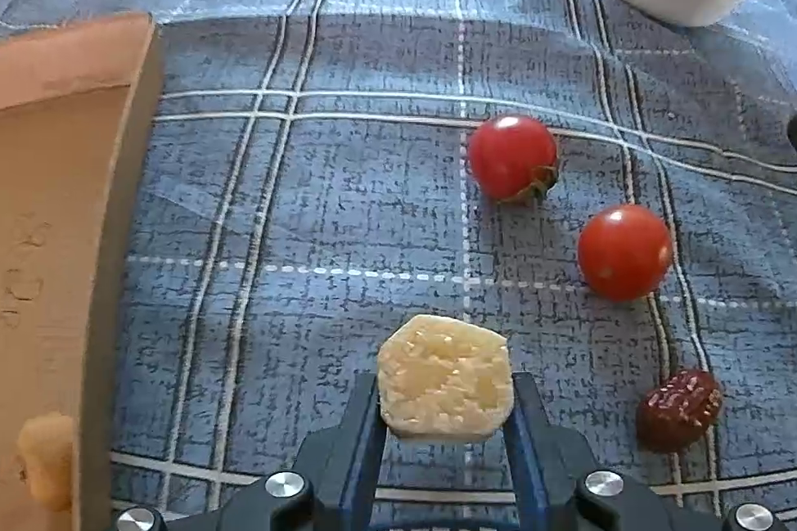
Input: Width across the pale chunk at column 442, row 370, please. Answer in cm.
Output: about 2.9 cm
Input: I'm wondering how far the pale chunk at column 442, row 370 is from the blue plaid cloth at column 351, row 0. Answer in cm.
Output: about 21.4 cm
